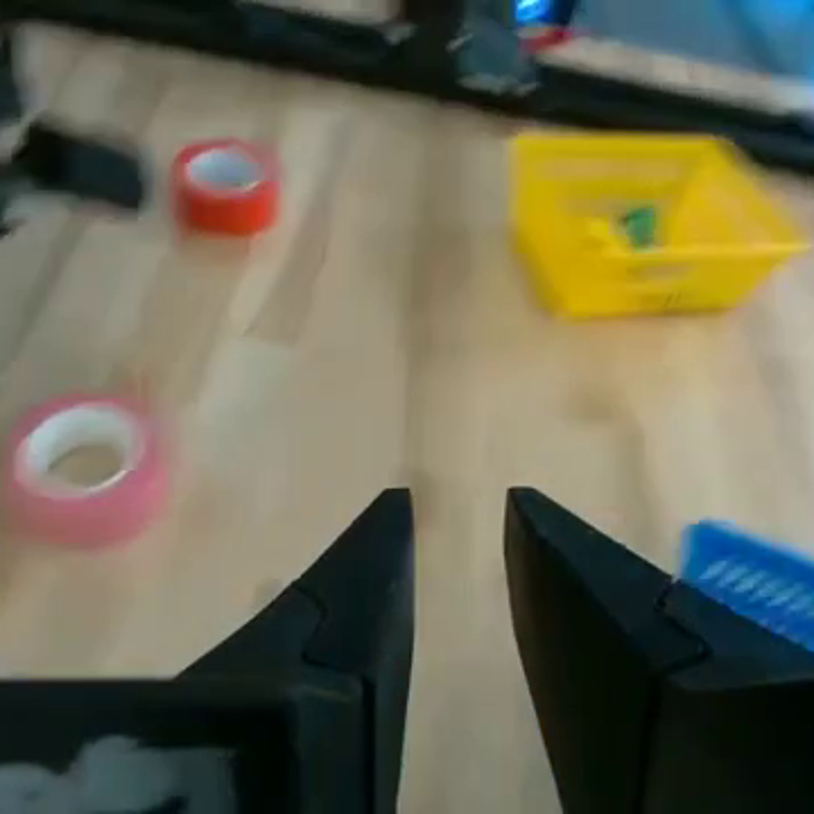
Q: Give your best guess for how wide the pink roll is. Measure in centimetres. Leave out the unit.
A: 5.8
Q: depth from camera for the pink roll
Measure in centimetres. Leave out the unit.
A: 27.3
